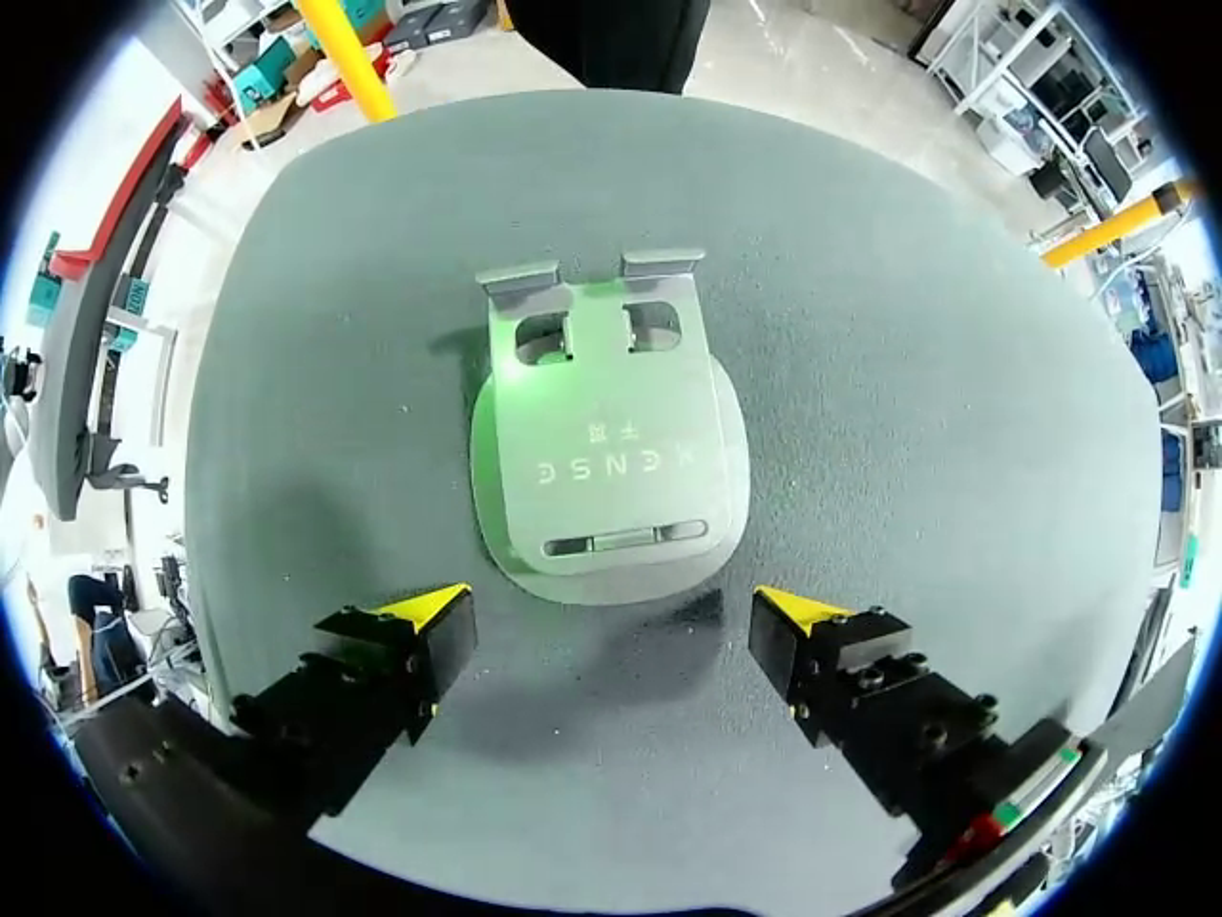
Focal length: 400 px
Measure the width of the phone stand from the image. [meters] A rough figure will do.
0.08

